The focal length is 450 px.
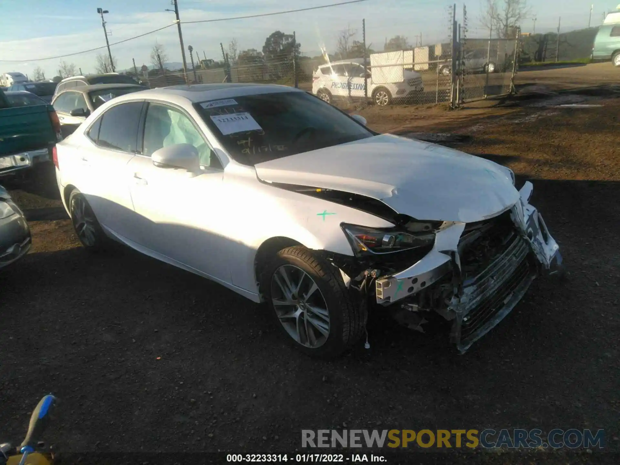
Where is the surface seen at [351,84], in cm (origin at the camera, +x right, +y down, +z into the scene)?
(141, -503, 1542)

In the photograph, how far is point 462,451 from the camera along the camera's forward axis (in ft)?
7.47

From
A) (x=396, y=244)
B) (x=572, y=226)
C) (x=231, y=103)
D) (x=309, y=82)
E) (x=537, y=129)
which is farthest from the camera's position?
(x=309, y=82)

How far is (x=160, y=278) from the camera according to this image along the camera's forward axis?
4.43 meters

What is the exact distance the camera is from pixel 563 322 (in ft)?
10.4

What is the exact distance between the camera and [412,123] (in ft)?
38.7

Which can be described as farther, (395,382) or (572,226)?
(572,226)

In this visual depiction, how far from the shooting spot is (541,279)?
3.73 m

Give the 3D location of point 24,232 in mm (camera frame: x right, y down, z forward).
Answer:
(-2851, 5, 4527)

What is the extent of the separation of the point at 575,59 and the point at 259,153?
117ft

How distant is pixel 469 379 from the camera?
2.73 m

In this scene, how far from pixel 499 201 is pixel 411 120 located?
1002cm

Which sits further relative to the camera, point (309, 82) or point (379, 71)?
point (309, 82)

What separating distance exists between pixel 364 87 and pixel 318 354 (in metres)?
13.6

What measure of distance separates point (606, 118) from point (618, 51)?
17.0m

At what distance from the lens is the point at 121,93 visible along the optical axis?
998 cm

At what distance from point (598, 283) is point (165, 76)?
81.7 ft

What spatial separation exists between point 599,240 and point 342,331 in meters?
3.11

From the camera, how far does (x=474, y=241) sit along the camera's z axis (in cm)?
298

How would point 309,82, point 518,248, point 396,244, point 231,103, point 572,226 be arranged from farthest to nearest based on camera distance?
point 309,82 → point 572,226 → point 231,103 → point 518,248 → point 396,244

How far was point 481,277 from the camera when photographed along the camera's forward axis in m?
2.77

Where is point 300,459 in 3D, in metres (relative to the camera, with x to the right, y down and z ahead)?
(-0.05, 1.16, 2.32)
